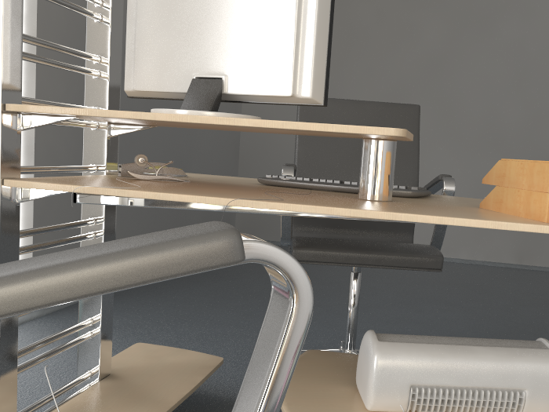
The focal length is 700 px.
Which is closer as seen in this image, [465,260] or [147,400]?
[147,400]

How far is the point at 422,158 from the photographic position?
5759 millimetres

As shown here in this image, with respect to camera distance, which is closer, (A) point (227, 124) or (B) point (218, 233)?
(B) point (218, 233)

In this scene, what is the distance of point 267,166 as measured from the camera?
608cm

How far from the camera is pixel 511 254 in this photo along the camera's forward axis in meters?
5.63

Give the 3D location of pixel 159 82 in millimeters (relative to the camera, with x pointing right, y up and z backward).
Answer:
(-264, 282, -1635)

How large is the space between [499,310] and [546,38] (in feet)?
8.55

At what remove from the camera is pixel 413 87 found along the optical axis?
18.8 feet

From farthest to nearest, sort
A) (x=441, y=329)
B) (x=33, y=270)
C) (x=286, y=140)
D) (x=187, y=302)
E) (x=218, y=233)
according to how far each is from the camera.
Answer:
1. (x=286, y=140)
2. (x=187, y=302)
3. (x=441, y=329)
4. (x=218, y=233)
5. (x=33, y=270)

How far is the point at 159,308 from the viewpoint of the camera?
3518 millimetres

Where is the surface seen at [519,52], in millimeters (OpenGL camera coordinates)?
(1955, 1226, -5521)

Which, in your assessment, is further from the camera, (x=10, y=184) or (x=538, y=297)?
(x=538, y=297)

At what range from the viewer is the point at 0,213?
1.52 metres

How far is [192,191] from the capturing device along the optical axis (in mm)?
1513

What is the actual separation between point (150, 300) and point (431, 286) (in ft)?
6.23

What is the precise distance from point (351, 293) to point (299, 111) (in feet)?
2.43

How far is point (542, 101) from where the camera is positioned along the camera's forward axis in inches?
217

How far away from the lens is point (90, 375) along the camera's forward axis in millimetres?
2016

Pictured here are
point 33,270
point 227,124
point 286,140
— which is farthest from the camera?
point 286,140

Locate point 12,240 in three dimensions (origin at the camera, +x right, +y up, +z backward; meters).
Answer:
(-0.58, -0.08, -1.56)

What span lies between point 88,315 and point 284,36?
101cm

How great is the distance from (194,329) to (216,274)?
1382mm

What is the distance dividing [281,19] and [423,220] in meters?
0.54
